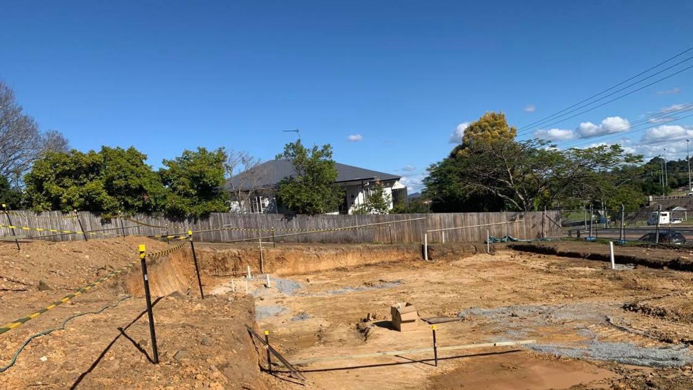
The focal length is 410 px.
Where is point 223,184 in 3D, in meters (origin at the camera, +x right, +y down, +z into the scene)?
(-7.52, -0.61, 25.05)

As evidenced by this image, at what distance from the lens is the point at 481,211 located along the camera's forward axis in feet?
107

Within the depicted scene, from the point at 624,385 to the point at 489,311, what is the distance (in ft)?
17.4

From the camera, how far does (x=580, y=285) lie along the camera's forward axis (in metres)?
14.9

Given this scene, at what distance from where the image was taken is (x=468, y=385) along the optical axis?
735 cm

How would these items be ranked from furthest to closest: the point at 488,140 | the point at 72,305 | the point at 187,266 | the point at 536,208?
the point at 488,140 > the point at 536,208 > the point at 187,266 > the point at 72,305

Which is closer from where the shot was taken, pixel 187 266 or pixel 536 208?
pixel 187 266

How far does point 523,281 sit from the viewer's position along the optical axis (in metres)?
16.2

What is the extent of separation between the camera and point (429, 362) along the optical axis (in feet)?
27.4

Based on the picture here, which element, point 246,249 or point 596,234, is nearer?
point 246,249

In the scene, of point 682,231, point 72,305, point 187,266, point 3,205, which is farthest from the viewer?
point 682,231

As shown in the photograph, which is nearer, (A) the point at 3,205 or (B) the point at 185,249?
(A) the point at 3,205

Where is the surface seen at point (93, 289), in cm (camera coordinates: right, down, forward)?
(-591, 221, 960)

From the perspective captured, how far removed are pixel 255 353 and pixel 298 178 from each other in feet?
66.9

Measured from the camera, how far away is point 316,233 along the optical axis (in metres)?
25.4

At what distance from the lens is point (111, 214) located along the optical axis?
72.5ft

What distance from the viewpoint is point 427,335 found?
10094 millimetres

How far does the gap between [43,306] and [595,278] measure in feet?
57.2

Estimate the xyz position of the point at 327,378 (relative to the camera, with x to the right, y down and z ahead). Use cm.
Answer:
(-35, 342, 764)

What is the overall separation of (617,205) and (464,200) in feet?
38.9

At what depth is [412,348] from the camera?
9.26 m

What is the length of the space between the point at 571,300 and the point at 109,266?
45.8 ft

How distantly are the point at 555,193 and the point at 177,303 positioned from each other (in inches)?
1056
